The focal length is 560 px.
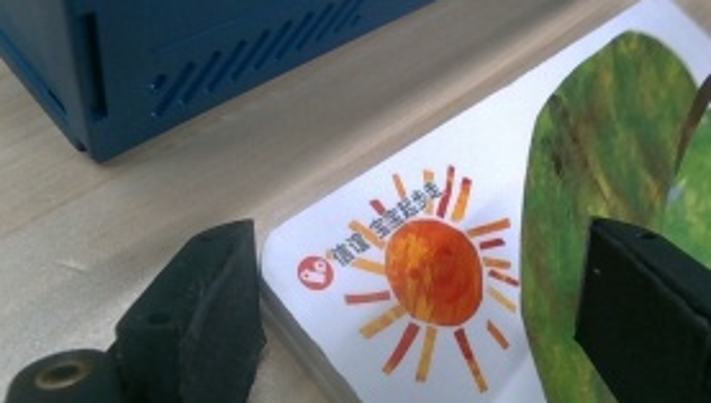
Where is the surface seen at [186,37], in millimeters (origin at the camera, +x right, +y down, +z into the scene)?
(-31, -30, 104)

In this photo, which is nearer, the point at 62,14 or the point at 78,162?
the point at 62,14

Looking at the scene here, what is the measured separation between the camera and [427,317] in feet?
0.38

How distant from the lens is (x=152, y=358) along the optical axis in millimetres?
63

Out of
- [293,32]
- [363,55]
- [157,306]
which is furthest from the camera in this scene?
[363,55]

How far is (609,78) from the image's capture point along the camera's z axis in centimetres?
16.8

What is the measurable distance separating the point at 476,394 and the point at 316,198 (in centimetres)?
5.5

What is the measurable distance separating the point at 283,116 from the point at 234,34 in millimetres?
28

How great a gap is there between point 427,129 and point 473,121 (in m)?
0.02

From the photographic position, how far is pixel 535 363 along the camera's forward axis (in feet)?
0.33

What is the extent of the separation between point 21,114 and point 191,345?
80 mm

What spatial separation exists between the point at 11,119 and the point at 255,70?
52 millimetres

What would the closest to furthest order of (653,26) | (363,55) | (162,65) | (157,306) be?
(157,306), (162,65), (363,55), (653,26)

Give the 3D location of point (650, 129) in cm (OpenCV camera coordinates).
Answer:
(8.7, -2.1, 16.3)

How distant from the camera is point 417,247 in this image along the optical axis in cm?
12.1

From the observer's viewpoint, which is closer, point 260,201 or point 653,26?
point 260,201

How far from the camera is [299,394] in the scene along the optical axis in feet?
0.35

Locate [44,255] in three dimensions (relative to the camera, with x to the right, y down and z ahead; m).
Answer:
(-0.058, 0.010, 0.105)

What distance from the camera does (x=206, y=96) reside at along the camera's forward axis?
0.410 ft

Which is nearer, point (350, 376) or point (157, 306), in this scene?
point (157, 306)

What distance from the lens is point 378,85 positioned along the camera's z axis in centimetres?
15.2

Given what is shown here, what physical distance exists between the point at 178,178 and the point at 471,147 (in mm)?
66

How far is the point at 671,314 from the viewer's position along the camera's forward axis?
69mm
